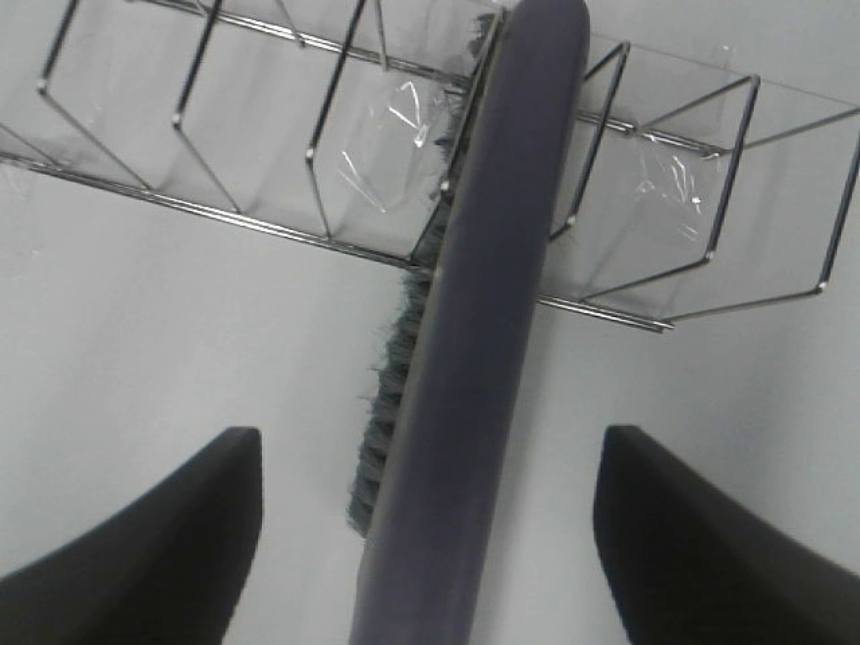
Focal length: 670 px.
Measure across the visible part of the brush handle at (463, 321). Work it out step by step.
Physical size ≈ 3.1 cm
Endpoints: (424, 314), (527, 334)
Size in the image = √((527 − 424)² + (334 − 314)²) = 105 px
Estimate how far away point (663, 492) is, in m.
0.096
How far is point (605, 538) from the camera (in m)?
0.121
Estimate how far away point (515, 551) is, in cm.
27.8
